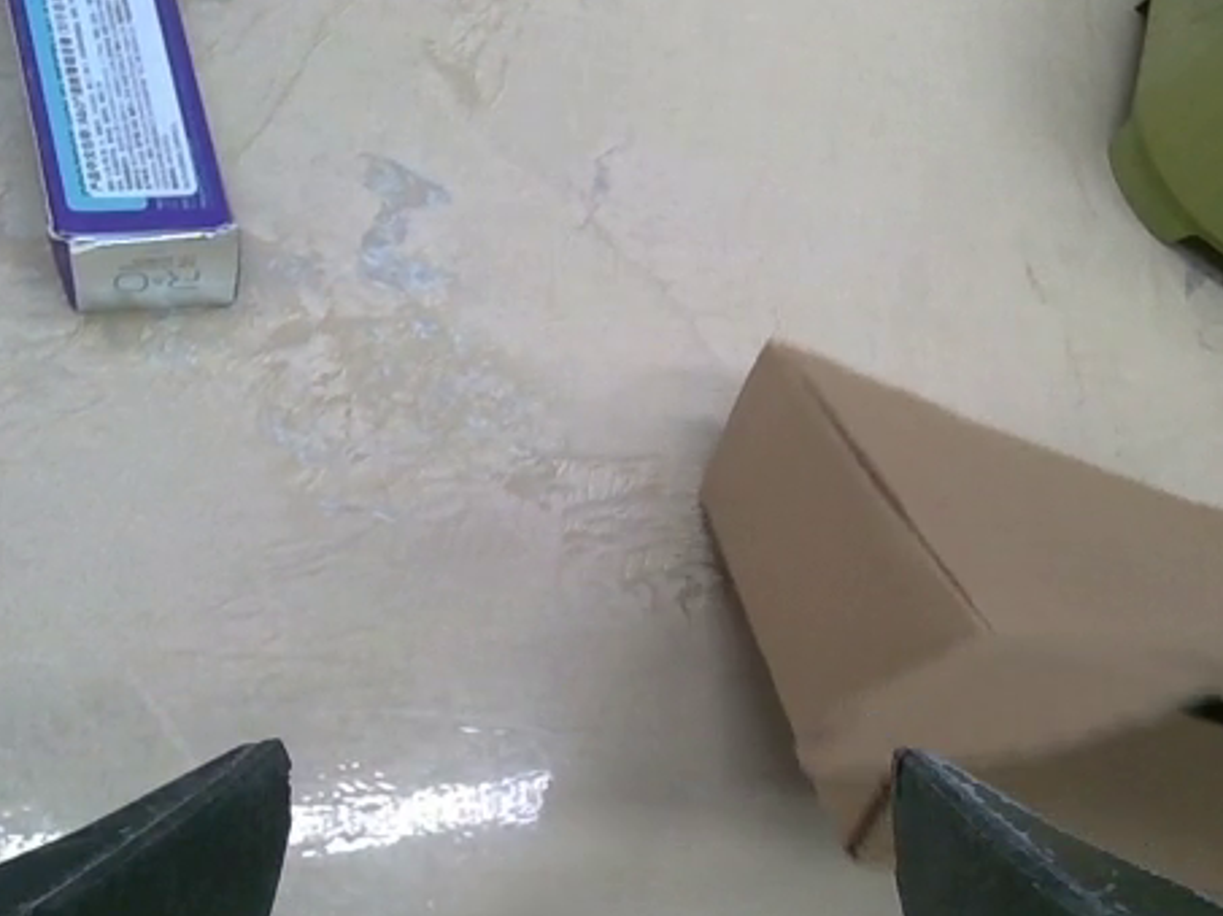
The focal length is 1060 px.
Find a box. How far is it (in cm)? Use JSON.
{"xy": [144, 233], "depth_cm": 29.9}
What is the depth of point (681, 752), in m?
0.351
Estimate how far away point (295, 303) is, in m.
0.352
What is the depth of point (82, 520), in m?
0.304
